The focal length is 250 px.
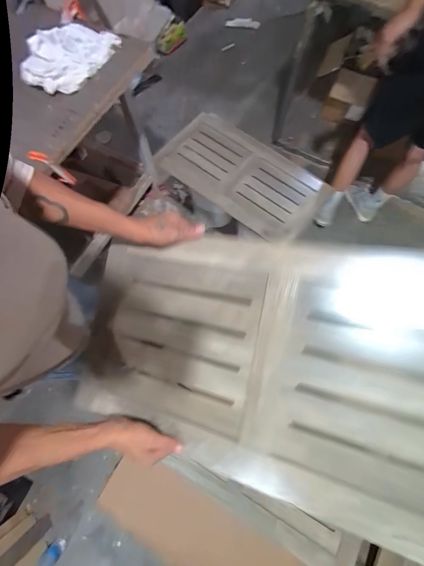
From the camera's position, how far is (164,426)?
45.1 centimetres

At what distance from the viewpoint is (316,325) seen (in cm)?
40.1

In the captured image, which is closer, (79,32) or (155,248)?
(155,248)

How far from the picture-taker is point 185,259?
0.483 metres

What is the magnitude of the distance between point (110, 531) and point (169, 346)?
3.898 feet

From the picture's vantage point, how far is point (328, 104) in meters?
1.656

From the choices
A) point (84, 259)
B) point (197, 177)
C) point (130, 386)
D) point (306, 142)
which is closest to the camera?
point (130, 386)

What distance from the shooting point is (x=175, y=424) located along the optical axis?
0.449 metres

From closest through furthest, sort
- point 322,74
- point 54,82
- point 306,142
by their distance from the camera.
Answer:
point 54,82 → point 322,74 → point 306,142

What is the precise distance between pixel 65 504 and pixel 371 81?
2653 mm

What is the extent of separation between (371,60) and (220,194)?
1253 millimetres

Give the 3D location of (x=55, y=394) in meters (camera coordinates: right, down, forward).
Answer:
(-0.802, 0.571, 1.278)

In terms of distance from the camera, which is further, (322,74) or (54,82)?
(322,74)

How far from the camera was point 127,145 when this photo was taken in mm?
1465

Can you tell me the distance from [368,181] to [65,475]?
230.3 cm

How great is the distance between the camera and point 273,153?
3.919 ft

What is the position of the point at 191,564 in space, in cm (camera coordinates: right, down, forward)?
(-8.2, 109.6, 97.2)

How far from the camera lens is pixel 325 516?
350mm

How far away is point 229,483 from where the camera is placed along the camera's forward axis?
0.756 m

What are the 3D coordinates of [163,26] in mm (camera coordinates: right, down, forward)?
(-337, -1770, 1724)

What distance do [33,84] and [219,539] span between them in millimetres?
1807

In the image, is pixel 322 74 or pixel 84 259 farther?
pixel 322 74

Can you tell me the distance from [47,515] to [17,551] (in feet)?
0.454
